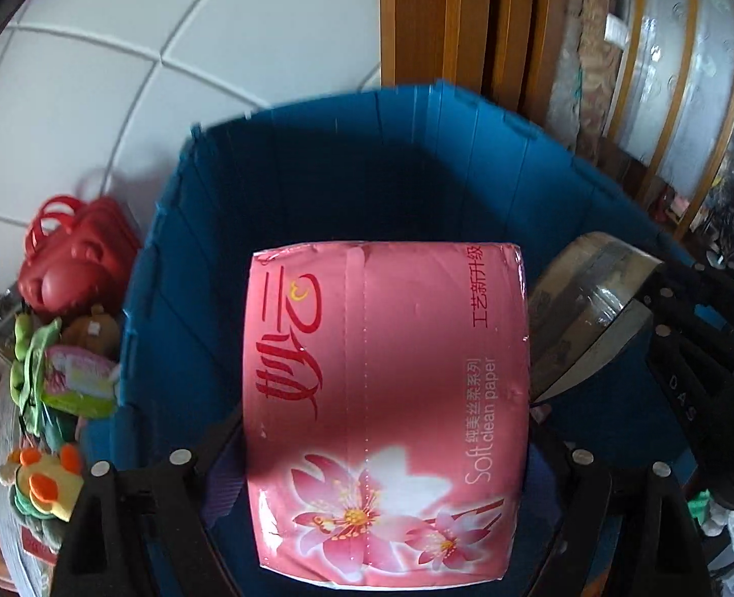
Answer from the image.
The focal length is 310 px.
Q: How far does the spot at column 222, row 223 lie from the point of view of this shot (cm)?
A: 35 cm
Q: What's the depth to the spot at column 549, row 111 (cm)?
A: 67 cm
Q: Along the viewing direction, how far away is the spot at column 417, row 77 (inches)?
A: 20 in
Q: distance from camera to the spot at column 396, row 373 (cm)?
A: 8 cm
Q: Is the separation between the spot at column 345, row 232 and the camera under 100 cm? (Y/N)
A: Y
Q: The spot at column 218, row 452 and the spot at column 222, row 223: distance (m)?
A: 0.33 m
